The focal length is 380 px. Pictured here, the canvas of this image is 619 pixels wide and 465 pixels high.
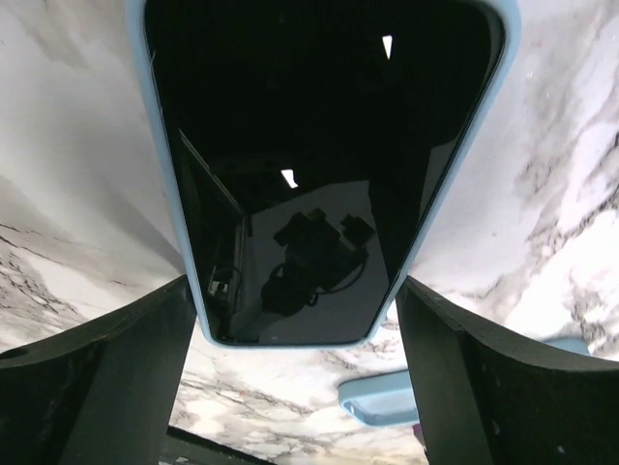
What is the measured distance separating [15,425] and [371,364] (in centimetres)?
19.2

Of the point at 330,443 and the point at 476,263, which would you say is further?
the point at 330,443

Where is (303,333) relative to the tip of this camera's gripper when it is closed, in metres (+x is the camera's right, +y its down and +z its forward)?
(0.003, 0.023, 0.015)

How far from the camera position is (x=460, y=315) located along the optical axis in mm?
100

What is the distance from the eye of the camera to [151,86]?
0.258ft

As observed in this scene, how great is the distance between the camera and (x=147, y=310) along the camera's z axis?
0.106 m

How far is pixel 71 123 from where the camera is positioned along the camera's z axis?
0.095 metres

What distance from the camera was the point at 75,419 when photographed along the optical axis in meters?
0.074

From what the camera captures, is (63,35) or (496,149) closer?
(63,35)

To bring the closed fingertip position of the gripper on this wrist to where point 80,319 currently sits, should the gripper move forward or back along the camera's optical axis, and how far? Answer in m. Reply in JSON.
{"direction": "forward", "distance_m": 0.022}

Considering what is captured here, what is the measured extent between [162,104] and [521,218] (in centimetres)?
11.9

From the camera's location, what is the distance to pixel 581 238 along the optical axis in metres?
0.141

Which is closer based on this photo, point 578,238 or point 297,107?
point 297,107

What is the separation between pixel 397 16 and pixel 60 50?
0.236 ft

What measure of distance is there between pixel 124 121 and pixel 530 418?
107 millimetres

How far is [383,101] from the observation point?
0.277 ft

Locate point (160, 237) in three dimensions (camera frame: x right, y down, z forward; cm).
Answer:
(-5.3, 0.0, 13.0)

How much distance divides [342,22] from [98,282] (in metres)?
0.133

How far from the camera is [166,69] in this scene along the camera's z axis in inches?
2.98

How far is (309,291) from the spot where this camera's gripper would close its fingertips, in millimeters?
11

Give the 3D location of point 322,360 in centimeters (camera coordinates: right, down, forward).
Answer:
(0.6, 7.1, 21.8)

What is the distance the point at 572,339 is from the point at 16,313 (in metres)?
0.280

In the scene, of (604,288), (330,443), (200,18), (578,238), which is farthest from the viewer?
(330,443)

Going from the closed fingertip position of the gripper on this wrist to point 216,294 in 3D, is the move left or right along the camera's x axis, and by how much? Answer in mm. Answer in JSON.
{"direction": "left", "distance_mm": 29}

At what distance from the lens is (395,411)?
288mm

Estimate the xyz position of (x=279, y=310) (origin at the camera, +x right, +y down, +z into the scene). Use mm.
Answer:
(-13, 29, 148)

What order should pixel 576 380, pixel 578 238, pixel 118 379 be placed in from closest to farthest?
pixel 576 380 → pixel 118 379 → pixel 578 238
